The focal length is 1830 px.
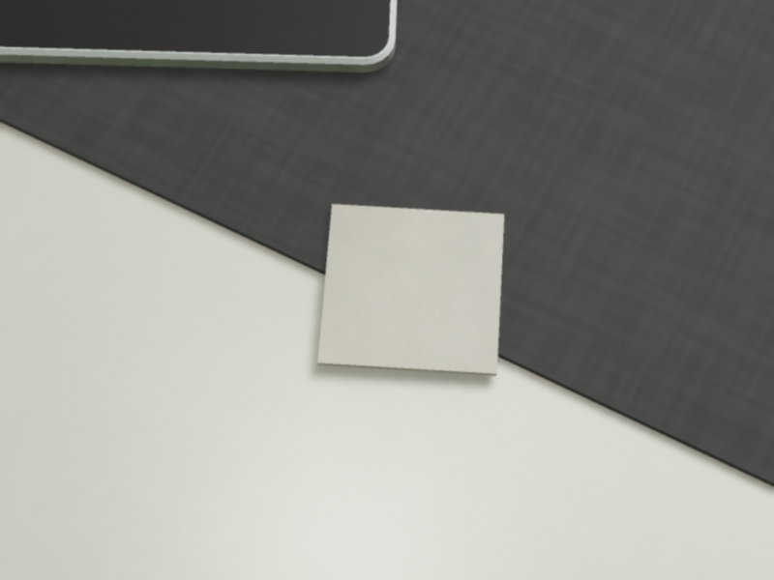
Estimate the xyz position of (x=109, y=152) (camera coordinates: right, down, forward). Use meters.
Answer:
(-0.093, -0.046, 0.613)

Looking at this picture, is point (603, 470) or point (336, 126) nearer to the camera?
point (603, 470)

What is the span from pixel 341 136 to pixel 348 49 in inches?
1.20

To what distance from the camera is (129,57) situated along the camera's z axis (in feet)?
2.037

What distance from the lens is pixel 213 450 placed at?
0.571 m

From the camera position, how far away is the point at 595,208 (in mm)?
603

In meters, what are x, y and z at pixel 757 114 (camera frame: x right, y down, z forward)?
(0.125, -0.059, 0.618)

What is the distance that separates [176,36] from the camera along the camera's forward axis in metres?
0.622

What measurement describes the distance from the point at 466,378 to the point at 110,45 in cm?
16.8

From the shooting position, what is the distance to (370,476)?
56.7cm

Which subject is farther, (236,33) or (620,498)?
(236,33)

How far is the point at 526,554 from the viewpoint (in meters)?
0.557

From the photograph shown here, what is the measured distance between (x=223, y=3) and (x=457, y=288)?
5.19 inches

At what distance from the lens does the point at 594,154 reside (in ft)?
2.007

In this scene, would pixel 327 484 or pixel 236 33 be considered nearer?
pixel 327 484

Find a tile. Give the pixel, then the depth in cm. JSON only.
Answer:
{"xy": [412, 290], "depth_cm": 58.9}

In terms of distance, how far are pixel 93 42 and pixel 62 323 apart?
3.95 inches

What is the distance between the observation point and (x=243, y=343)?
58.6 cm
